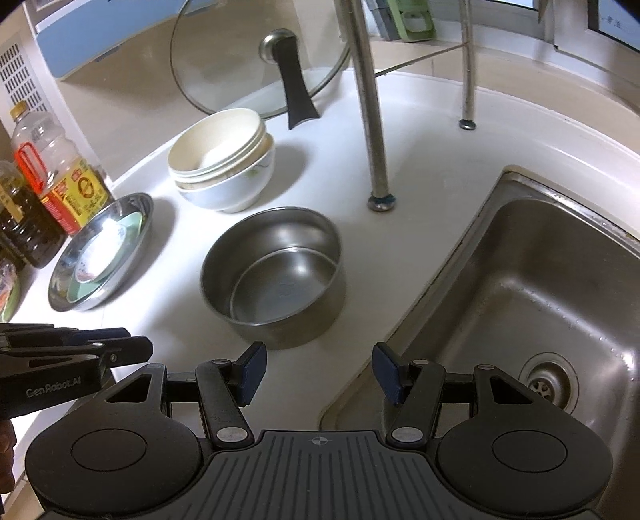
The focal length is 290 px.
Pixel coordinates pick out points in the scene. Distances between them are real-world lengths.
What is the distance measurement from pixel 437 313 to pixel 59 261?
53.3cm

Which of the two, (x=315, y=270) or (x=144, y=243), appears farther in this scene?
(x=144, y=243)

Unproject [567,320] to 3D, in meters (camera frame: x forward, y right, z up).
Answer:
(0.346, 0.391, -0.068)

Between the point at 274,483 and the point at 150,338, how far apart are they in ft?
0.887

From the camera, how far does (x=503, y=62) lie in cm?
29.1

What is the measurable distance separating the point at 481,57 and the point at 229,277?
47.2cm

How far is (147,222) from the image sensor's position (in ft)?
1.067

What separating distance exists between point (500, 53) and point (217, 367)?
551 mm

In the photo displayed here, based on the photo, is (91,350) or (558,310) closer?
(91,350)

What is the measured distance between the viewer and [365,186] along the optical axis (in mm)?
332

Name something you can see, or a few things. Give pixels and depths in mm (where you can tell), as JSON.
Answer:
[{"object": "white floral bowl", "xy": [233, 190], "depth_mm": 294}, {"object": "steel plate", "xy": [135, 211], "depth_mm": 389}, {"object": "rack leg", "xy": [371, 119], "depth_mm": 227}, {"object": "glass pot lid", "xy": [256, 60]}, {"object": "steel sink", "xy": [520, 303], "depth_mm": 388}]

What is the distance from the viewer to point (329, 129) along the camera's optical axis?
445 mm

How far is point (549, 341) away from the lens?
0.347m

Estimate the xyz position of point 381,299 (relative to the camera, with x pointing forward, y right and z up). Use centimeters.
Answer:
(23.9, 5.1, -1.8)

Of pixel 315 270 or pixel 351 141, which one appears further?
pixel 351 141

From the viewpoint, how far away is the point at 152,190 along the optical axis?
17.43 inches

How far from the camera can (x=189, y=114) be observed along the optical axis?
43.5 centimetres

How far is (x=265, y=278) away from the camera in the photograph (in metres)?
0.277
